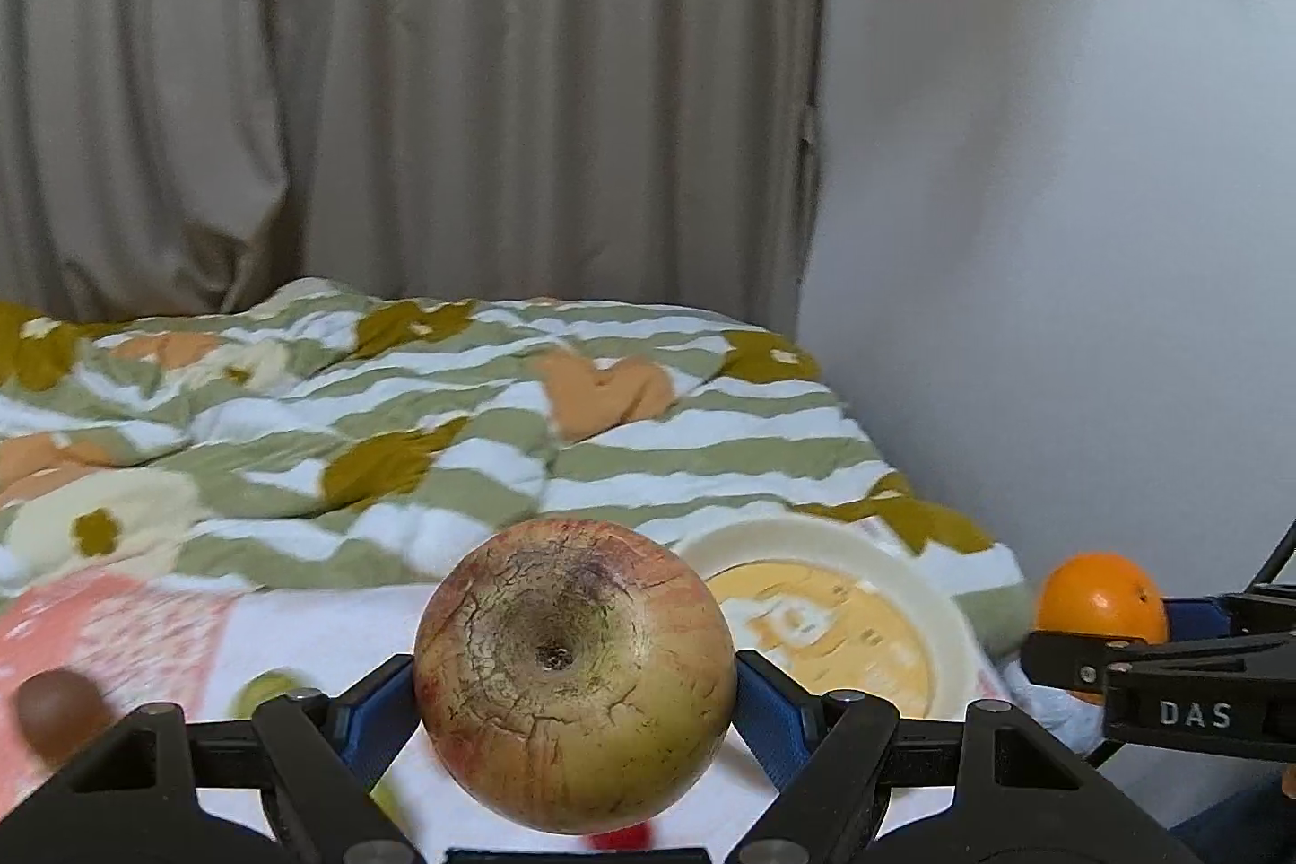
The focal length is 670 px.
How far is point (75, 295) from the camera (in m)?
1.10
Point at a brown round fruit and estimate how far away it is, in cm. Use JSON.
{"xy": [55, 710], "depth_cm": 26.5}
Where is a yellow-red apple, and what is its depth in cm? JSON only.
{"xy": [575, 678], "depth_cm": 12.0}
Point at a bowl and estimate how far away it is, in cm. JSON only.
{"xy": [928, 580], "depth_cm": 38.5}
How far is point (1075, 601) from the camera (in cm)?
17.4
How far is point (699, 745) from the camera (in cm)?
12.1
